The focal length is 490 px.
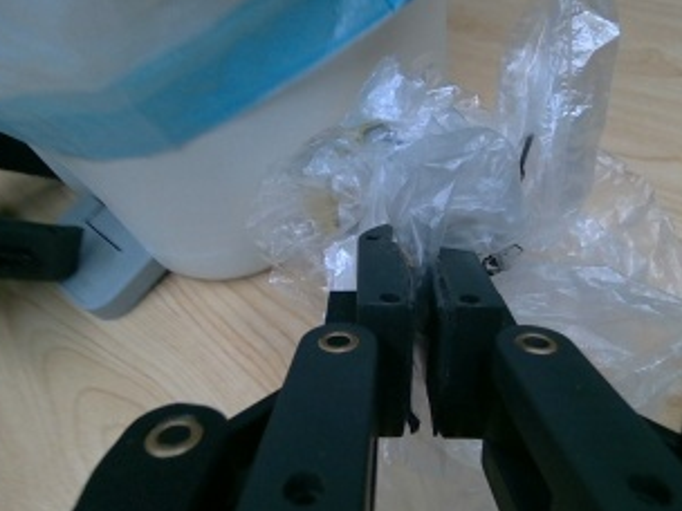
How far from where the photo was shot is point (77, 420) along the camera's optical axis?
18.3 cm

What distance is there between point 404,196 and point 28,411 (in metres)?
0.167

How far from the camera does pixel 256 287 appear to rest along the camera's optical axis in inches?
8.00

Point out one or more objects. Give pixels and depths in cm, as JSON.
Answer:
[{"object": "bin", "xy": [232, 193], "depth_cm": 16.8}]

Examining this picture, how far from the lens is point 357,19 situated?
5.68 inches

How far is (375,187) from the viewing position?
12.3 centimetres

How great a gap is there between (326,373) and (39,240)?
0.175 m

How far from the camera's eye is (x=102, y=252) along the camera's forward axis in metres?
0.217

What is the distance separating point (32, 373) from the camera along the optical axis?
7.89 inches

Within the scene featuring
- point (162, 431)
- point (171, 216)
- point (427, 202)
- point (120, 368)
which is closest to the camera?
point (162, 431)

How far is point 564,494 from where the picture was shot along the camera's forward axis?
51 mm

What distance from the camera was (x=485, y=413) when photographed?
0.258 ft

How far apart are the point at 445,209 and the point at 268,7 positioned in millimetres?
71

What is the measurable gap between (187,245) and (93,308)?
5.1 cm

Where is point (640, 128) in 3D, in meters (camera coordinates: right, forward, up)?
(0.136, 0.212, 0.058)

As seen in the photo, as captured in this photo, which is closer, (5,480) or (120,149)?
(120,149)

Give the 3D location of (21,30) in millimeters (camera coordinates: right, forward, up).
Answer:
(-68, 108, 49)

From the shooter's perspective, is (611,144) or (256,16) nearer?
(256,16)
